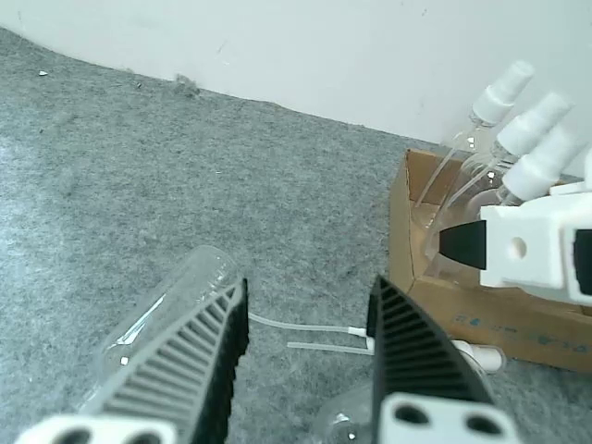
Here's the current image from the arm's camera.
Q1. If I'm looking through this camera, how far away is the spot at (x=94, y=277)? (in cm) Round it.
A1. Approximately 29cm

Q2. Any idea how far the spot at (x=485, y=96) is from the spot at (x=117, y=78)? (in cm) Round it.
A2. Approximately 41cm

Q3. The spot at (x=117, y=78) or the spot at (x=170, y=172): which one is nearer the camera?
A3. The spot at (x=170, y=172)

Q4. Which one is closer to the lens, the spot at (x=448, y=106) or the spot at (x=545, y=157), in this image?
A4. The spot at (x=545, y=157)

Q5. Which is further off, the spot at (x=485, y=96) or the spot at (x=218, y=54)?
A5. The spot at (x=218, y=54)

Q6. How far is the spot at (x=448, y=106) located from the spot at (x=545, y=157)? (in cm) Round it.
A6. Approximately 26cm

